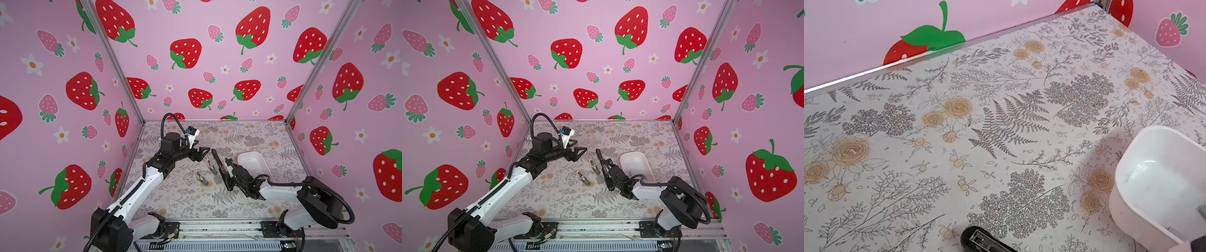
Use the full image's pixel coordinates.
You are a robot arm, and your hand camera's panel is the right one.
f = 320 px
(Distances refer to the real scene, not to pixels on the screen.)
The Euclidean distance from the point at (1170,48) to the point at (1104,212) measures 0.511 m.
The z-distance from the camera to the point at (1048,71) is 0.597 m.
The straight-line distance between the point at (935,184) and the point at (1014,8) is 0.403 m.
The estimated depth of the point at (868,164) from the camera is 0.445 m.
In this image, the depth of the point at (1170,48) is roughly 0.732 m.
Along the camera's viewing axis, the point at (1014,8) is 0.684 m out.
